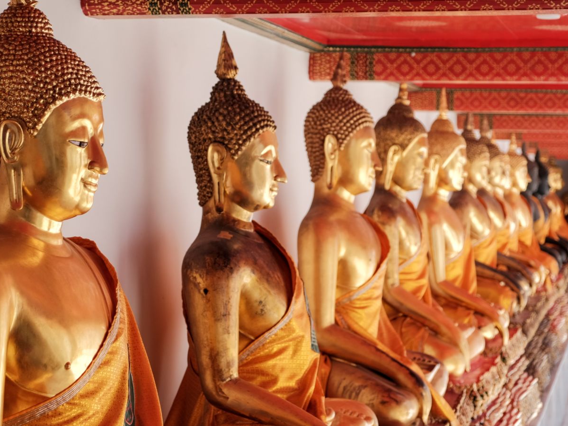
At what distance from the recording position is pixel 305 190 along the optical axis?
17.3 feet

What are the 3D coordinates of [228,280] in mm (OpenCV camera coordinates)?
(-169, 205, 2799)

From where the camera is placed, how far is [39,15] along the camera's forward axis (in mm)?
2158

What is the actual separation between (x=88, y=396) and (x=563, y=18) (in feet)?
9.75

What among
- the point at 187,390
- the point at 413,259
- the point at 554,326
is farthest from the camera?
the point at 554,326

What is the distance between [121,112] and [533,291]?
4.52m

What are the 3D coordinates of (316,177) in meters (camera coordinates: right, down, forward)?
(0.14, -0.15, 3.87)

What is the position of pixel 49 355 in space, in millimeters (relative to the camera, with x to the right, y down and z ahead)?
(-516, 315, 2021)

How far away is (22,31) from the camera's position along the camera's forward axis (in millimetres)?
2120

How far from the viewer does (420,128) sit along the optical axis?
4.58 m

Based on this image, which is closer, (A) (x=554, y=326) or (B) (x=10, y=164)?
(B) (x=10, y=164)

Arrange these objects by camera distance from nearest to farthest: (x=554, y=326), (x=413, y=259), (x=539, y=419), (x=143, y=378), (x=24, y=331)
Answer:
(x=24, y=331) → (x=143, y=378) → (x=413, y=259) → (x=539, y=419) → (x=554, y=326)

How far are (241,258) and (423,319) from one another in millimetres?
1807

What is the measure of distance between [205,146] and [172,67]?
661 millimetres

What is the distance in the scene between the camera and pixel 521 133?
10.9 metres

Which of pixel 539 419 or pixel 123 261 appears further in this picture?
pixel 539 419

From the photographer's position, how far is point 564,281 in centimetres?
936

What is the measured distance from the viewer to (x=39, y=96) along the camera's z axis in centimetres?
204

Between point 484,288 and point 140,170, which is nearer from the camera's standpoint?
point 140,170

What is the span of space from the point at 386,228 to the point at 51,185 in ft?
8.52

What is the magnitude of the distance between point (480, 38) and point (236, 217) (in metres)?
2.31

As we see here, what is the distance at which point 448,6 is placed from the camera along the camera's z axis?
2547 millimetres

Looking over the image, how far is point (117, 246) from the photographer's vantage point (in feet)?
10.3
